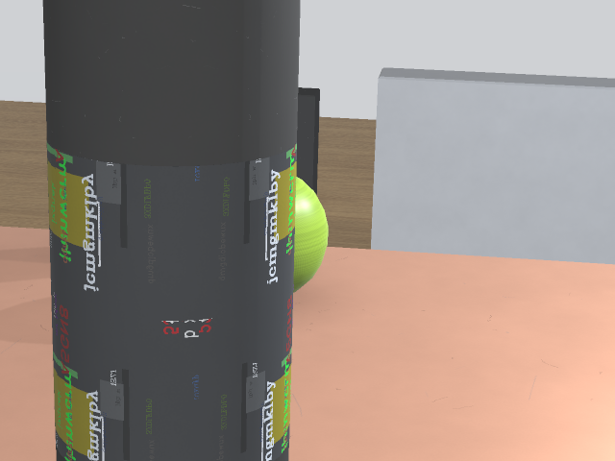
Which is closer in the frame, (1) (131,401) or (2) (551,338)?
(1) (131,401)

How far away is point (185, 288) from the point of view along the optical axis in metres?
0.440

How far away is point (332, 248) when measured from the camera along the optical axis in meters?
0.869

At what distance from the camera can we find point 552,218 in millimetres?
2681

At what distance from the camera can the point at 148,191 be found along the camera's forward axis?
430 millimetres

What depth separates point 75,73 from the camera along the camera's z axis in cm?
42.9

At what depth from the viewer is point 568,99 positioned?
2.610 metres

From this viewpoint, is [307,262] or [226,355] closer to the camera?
[226,355]

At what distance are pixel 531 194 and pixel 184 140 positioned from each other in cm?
230.0

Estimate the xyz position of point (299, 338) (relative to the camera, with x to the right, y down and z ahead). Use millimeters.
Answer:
(-4, 58, 711)

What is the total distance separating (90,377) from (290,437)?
0.519 feet

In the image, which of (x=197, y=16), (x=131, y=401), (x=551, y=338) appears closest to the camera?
(x=197, y=16)

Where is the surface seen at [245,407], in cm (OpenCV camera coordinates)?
(-2.2, 6.2, 46.3)

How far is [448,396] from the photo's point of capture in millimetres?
642

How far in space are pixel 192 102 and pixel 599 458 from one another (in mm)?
269

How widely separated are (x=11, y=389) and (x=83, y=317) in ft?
0.658

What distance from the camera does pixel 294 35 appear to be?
44.7 centimetres

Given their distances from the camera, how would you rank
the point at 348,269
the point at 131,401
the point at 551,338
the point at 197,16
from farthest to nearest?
the point at 348,269, the point at 551,338, the point at 131,401, the point at 197,16

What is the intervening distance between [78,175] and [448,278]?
0.414m

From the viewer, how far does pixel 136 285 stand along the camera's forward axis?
0.440 metres

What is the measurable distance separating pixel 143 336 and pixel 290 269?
0.199 ft

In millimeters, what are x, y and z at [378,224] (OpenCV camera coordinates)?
(146, -13, 2728)
